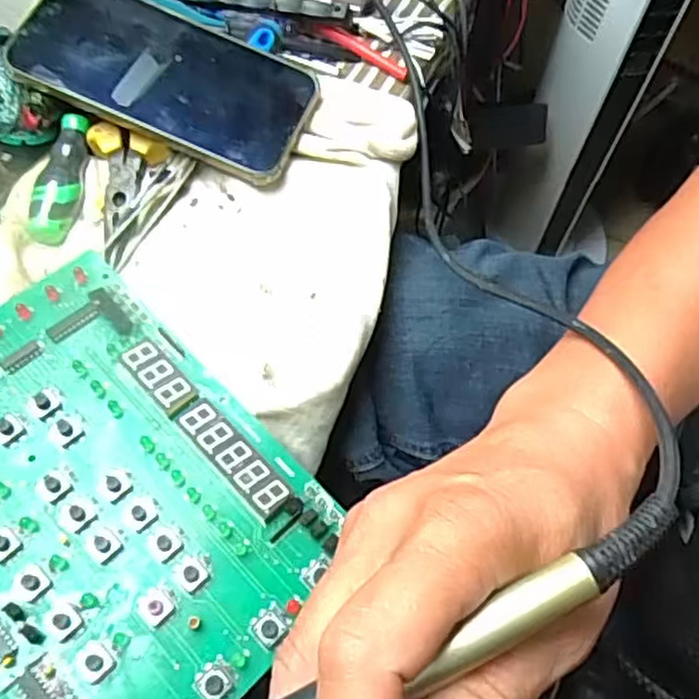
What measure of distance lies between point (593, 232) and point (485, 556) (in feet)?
3.686

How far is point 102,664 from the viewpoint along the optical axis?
0.280 m

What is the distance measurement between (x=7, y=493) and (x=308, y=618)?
0.597 ft

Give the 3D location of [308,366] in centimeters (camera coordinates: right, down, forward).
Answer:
(-2.1, 0.9, 36.0)

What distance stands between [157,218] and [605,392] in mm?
258

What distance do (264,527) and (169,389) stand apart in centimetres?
7.9

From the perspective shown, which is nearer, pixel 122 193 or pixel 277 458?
pixel 277 458

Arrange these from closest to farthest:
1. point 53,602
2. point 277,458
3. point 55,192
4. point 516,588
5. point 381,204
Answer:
point 516,588 → point 53,602 → point 277,458 → point 55,192 → point 381,204

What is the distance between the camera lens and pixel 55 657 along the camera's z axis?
0.280 m

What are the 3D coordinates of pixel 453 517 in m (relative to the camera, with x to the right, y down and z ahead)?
(0.027, 0.044, 0.179)

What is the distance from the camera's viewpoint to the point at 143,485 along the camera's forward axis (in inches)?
12.41

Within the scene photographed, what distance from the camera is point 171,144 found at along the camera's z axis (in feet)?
1.232

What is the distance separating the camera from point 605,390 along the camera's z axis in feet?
0.801

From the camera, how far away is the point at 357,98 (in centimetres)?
42.5

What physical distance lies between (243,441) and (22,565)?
106 millimetres

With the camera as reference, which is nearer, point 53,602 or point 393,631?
point 393,631

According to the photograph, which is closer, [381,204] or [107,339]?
[107,339]

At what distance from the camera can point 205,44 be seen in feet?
1.272

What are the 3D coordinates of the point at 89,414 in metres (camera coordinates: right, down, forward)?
(-0.123, 0.031, 0.327)

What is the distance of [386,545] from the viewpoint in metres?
0.191

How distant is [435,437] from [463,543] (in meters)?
0.254

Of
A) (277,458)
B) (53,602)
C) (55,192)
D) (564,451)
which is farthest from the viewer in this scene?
(55,192)

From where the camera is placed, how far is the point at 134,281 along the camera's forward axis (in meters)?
0.362
